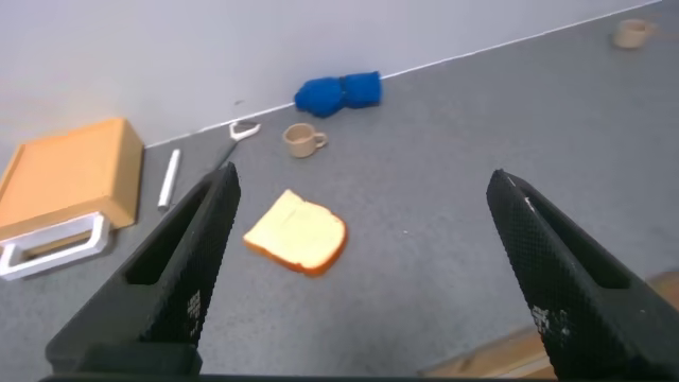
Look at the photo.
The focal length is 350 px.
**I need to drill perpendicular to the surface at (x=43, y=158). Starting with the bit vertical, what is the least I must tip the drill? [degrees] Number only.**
0

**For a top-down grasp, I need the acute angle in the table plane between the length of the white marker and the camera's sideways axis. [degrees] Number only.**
82

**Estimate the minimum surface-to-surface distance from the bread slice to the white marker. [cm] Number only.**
17.4

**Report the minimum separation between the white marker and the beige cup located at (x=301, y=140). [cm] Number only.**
20.6

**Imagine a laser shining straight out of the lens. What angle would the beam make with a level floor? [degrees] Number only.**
49

